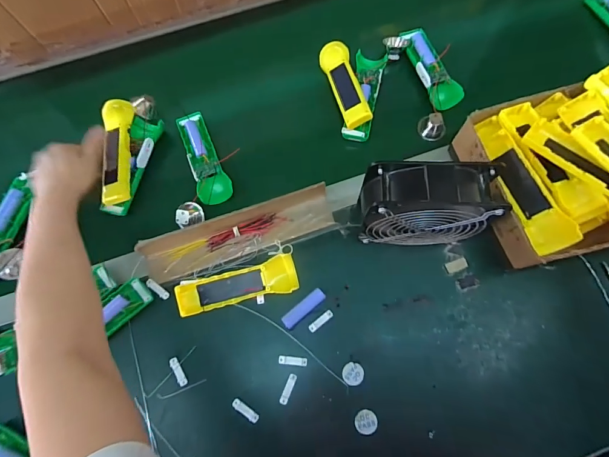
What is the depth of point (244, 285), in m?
0.46
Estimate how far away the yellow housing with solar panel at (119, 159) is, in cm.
52.3
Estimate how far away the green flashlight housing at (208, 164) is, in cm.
53.0
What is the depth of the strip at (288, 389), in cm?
44.5
